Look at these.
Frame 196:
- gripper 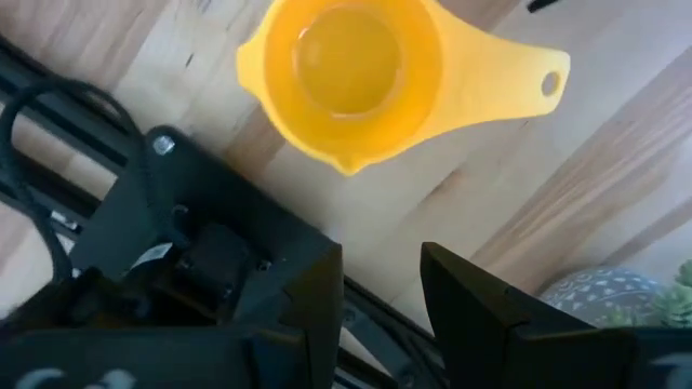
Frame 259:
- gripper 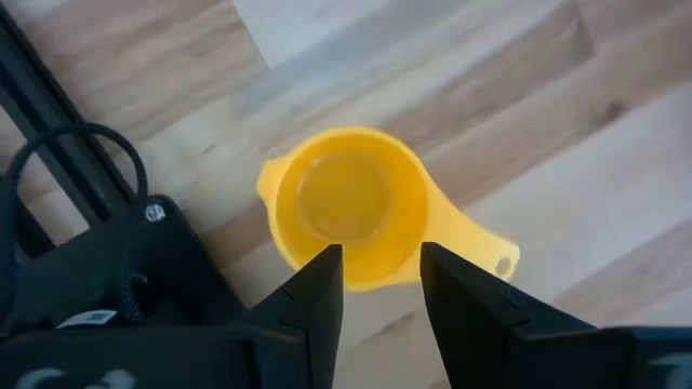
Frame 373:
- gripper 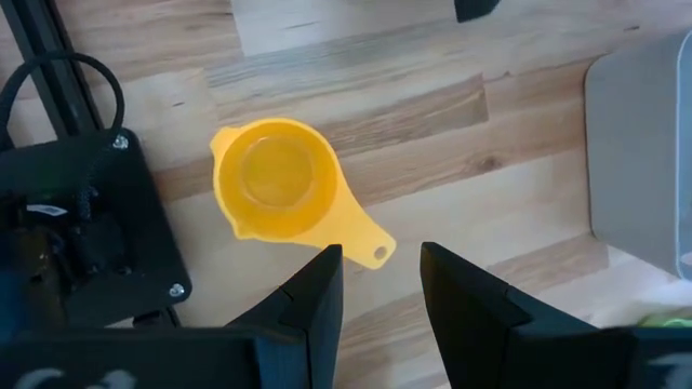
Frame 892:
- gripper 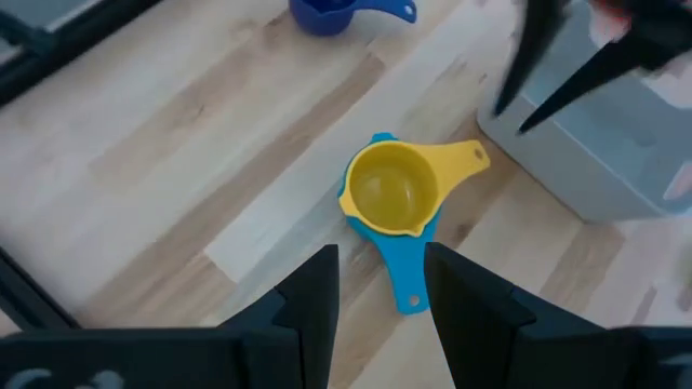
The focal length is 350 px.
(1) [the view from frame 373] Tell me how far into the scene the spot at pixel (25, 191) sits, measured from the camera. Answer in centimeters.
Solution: 21.0
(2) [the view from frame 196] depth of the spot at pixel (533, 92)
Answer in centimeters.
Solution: 15.4
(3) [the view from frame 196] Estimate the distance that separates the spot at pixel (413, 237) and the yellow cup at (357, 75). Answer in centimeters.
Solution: 11.1
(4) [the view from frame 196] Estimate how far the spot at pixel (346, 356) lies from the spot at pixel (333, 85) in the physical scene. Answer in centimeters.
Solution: 18.8
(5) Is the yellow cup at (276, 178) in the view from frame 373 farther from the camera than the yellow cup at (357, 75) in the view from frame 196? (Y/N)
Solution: Y
